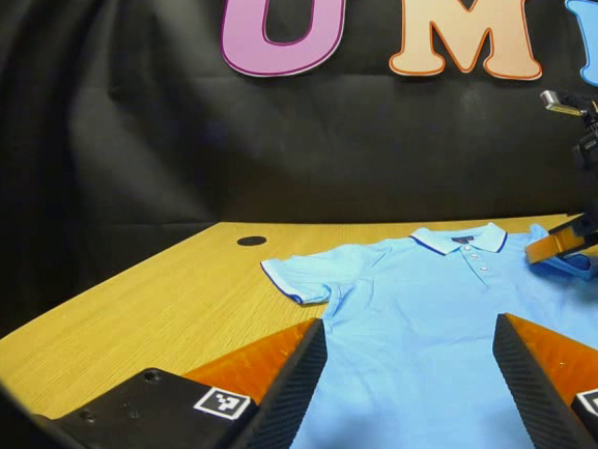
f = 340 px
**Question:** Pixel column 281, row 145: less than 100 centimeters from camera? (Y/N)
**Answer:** Y.

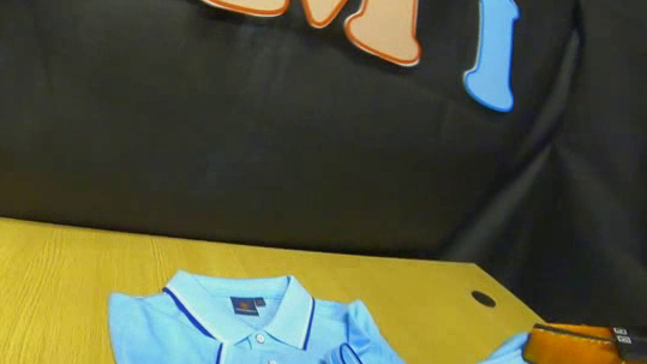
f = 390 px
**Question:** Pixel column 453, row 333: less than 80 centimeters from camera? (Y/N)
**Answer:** Y.

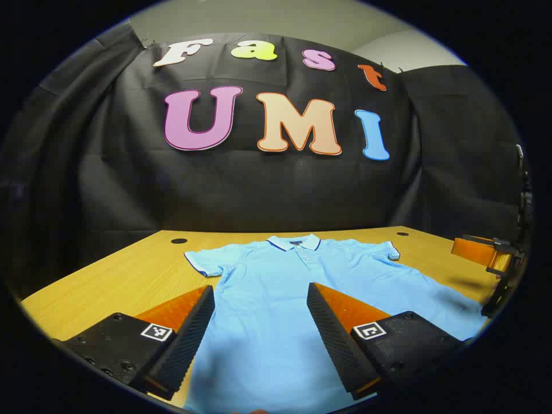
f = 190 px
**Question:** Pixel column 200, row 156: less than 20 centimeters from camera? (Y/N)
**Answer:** N.

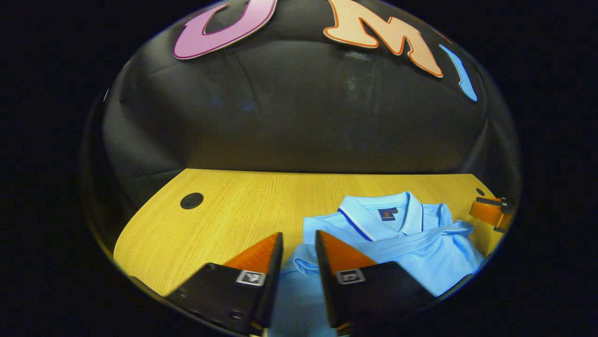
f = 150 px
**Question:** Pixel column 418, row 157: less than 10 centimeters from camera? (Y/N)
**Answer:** N.

